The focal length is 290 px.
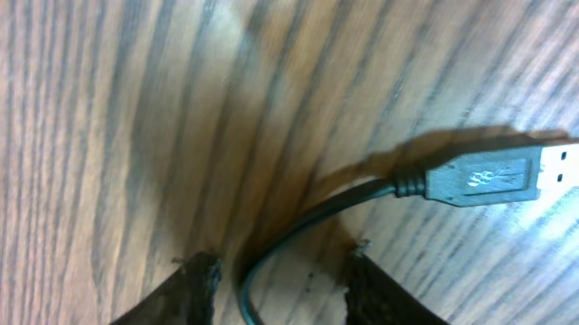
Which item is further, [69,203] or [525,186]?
[69,203]

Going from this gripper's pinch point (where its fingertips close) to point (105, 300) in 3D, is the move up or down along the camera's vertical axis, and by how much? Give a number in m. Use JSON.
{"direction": "down", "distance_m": 0.019}

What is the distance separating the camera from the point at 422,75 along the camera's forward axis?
0.245 ft

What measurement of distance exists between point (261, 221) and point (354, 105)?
4.5 cm

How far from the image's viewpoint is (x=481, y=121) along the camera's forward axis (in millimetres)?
77

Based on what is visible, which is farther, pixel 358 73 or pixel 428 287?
pixel 428 287

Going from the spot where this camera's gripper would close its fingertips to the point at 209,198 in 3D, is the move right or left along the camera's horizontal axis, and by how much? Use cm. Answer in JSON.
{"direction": "left", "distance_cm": 2.4}

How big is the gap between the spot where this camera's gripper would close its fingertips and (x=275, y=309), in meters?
0.022

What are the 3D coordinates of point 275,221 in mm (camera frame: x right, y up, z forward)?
(-4, -19, 93)

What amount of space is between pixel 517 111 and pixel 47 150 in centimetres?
13.6

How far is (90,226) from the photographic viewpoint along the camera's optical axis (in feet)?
0.327

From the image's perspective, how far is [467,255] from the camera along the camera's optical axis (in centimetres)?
9.1

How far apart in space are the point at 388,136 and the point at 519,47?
37mm

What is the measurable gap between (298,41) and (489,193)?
0.210 feet

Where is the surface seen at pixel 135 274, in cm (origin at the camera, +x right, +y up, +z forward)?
(-5.5, -4.1, 10.5)

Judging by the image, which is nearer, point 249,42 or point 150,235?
point 249,42

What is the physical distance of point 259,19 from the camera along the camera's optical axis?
73 millimetres

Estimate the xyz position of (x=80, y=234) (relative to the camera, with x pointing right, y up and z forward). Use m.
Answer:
(-0.072, -0.026, 0.101)

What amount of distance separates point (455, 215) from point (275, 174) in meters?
0.055

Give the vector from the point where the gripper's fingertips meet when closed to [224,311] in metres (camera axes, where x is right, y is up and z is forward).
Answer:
(-0.023, -0.021, 0.013)

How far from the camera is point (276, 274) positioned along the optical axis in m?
0.100

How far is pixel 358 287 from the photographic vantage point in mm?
85

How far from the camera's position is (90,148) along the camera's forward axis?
0.294 feet

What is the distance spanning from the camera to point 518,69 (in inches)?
2.84
